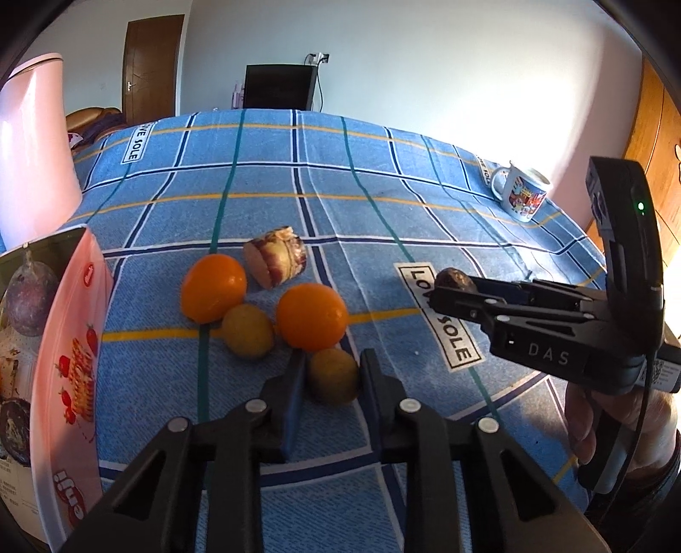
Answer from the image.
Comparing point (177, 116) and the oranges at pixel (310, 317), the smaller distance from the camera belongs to the oranges at pixel (310, 317).
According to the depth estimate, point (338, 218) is 23.3 cm from the camera.
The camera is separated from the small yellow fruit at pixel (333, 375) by 10.7 cm.
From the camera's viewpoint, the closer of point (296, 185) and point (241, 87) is point (296, 185).
